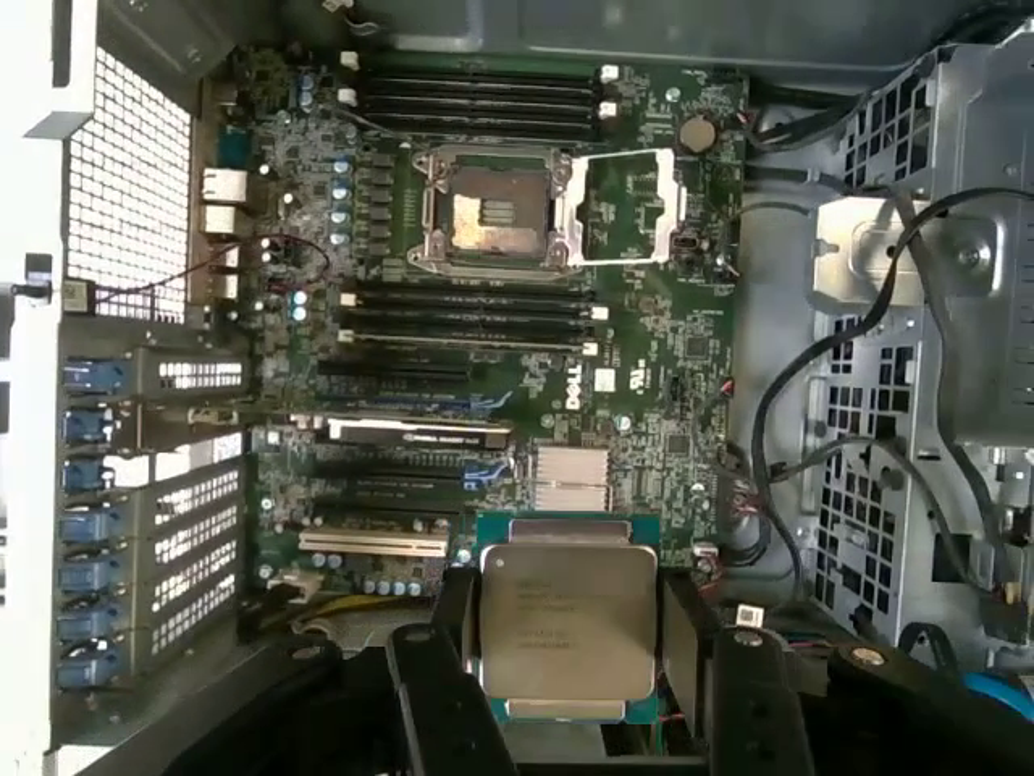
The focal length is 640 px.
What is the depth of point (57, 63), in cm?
24.0
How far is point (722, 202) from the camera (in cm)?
37.8
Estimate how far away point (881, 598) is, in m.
0.322
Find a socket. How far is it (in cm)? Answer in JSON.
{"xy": [487, 215], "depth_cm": 37.4}
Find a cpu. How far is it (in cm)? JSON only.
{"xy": [569, 623], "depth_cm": 15.5}
